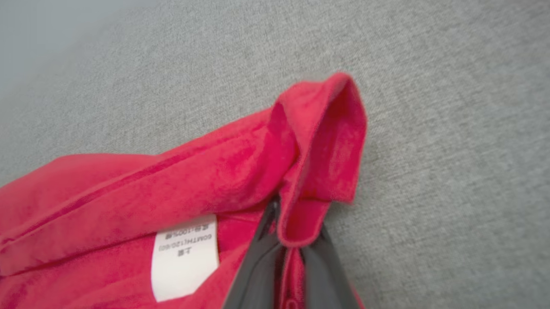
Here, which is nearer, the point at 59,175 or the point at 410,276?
the point at 410,276

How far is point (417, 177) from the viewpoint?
0.084 meters

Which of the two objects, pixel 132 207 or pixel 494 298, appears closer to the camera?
pixel 494 298

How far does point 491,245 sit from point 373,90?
6.6 centimetres

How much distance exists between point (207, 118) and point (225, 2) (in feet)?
0.334

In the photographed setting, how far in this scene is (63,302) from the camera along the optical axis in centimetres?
11.0

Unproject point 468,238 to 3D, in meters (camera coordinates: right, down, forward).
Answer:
(0.058, 0.026, 0.073)

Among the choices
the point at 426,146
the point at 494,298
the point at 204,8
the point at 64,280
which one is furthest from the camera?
the point at 204,8

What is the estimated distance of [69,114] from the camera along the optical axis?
0.209 metres

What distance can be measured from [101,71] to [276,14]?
0.542 feet

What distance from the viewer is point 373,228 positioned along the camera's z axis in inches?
3.26

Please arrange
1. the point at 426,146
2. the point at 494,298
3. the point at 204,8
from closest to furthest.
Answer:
the point at 494,298
the point at 426,146
the point at 204,8

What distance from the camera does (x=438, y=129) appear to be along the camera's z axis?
0.087m

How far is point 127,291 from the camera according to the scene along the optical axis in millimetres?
99

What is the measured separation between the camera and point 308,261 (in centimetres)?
6.6

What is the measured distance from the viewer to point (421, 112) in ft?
0.300

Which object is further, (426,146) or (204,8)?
(204,8)

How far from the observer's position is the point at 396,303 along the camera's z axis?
74mm

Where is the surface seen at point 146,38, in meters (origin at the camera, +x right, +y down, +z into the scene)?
(-0.104, -0.094, 0.210)

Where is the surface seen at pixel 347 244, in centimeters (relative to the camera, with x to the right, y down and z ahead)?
(2.4, 3.0, 8.4)

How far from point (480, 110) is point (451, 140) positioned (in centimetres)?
1.5

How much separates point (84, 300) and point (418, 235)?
13.2 centimetres

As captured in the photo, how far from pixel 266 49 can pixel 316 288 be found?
119 millimetres
